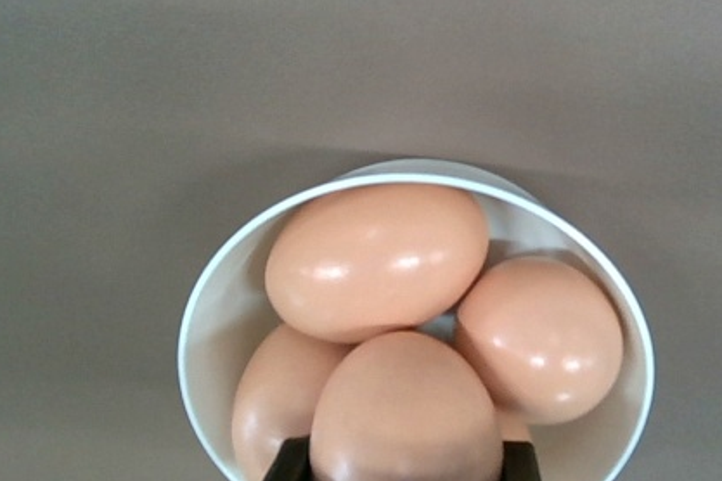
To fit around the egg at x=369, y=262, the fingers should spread 3.6cm.
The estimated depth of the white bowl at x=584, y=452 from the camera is 18.4cm.
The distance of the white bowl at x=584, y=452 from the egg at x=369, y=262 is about 8.1cm.
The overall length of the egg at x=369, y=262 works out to 5.7cm.
